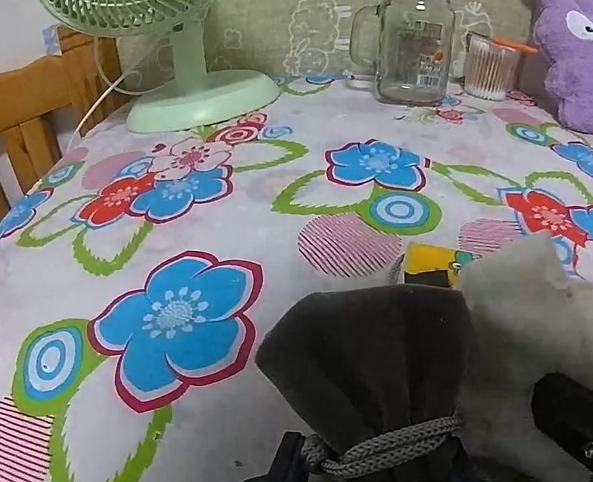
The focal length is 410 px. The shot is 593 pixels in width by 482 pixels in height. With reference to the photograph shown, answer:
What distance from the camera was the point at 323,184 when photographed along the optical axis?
26.6 centimetres

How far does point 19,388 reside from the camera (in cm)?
15.4

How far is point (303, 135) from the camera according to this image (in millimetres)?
339

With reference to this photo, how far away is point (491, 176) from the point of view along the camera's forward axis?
0.272m

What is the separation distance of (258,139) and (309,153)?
0.187 ft

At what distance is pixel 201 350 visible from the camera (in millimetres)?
163

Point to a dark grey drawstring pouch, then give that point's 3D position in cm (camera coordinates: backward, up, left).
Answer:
(371, 360), at (-9.2, -2.8, -1.8)

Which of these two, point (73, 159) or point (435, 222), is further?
point (73, 159)

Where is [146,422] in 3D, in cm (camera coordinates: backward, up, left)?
(-13.7, -6.4, 5.9)

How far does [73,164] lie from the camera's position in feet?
1.192

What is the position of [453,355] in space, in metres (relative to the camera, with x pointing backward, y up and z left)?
(-0.092, -0.027, -0.038)

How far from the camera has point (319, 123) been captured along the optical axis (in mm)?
360

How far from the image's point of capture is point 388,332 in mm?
94

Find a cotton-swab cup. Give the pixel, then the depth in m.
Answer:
(488,67), 0.426 m

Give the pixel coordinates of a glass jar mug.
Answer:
(415, 47)

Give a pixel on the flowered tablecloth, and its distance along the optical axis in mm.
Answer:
(165, 407), 142 mm

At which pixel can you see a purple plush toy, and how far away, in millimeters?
[591, 67], 355 millimeters

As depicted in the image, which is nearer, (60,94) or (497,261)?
(497,261)

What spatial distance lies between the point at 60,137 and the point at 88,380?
55.9cm

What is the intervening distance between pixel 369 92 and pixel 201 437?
41.5 centimetres

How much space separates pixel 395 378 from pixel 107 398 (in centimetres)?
12.1
